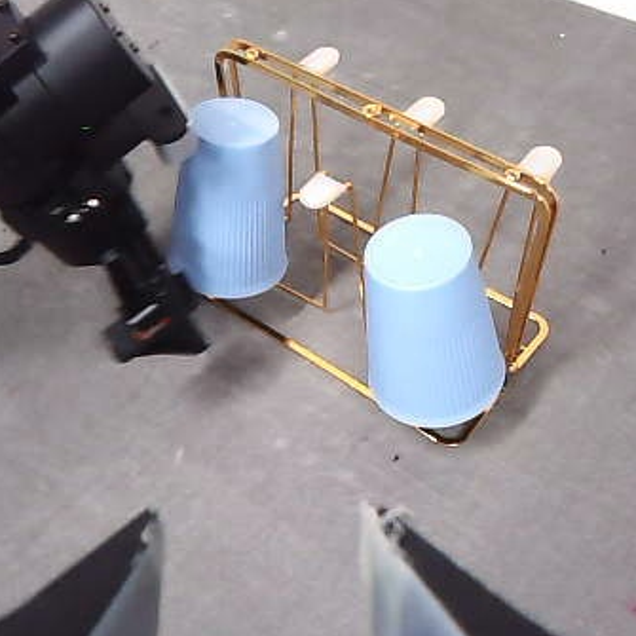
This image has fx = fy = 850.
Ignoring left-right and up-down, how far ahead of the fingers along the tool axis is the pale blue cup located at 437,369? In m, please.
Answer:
0.317 meters
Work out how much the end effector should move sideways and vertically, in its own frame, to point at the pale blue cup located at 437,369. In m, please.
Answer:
0.088 meters right; 0.098 meters down
